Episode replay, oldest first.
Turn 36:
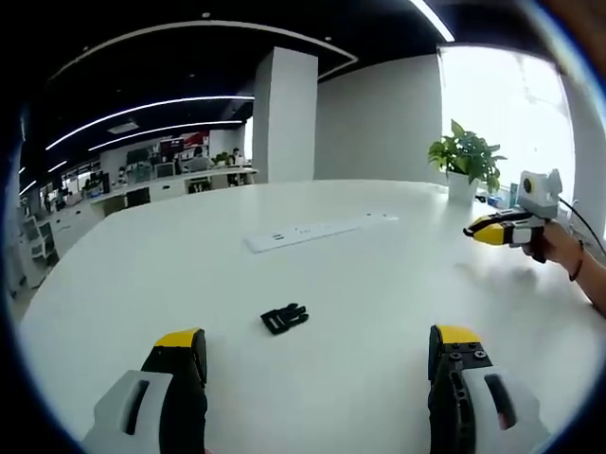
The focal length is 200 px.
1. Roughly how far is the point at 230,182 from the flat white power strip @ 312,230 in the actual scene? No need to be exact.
They're about 367 cm apart.
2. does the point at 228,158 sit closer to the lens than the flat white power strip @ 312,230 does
Nope
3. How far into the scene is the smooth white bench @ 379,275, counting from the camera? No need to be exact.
Around 19 cm.
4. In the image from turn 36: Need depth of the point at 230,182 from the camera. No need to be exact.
That's 347 cm.
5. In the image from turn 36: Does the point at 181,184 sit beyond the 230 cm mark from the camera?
Nope
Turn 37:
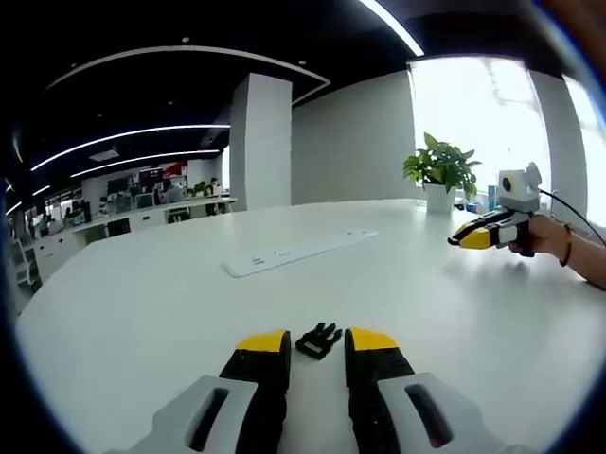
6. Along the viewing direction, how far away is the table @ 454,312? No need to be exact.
It's 13 cm away.
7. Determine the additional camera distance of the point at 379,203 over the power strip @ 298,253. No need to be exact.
69 cm farther.
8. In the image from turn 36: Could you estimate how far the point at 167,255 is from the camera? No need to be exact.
Roughly 22 cm.
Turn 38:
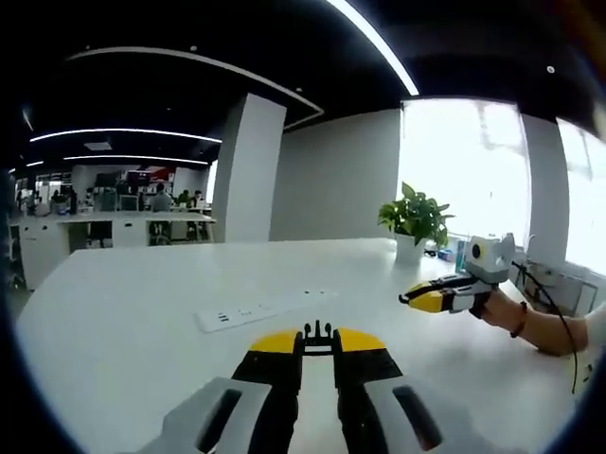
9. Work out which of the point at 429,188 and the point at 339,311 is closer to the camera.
The point at 339,311 is nearer.
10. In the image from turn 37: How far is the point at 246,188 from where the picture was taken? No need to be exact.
The depth is 246 cm.
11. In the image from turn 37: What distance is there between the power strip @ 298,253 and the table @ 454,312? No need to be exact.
Roughly 22 cm.
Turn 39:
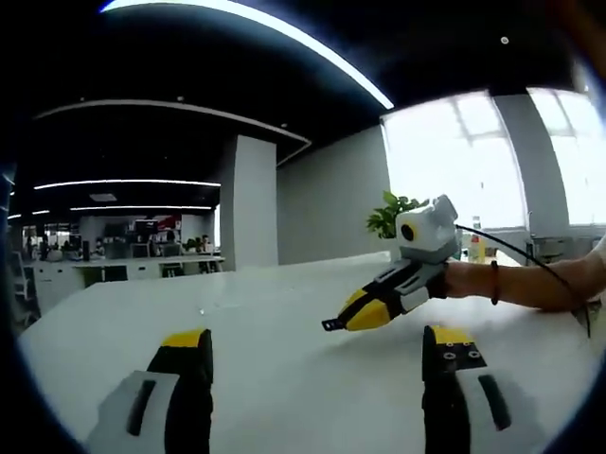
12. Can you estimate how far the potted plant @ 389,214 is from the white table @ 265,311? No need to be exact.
Straight line: 79 cm.
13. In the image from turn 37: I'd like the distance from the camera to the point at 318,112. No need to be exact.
Roughly 296 cm.
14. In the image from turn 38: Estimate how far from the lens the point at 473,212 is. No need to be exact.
163 cm or so.
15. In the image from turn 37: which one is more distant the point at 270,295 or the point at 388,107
That's the point at 388,107.
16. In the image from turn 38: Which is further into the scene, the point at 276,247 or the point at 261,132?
The point at 261,132, I'd say.
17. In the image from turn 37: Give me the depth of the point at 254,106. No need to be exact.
Somewhere near 228 cm.
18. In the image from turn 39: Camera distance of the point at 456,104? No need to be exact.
It's roughly 160 cm from the lens.
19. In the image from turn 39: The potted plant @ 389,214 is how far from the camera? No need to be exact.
That's 93 cm.
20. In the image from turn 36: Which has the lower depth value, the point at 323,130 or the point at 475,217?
That's the point at 475,217.
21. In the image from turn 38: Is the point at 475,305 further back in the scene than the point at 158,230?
Nope
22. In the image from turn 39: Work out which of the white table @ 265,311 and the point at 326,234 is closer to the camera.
Should be the white table @ 265,311.
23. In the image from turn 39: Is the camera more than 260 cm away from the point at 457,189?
Nope
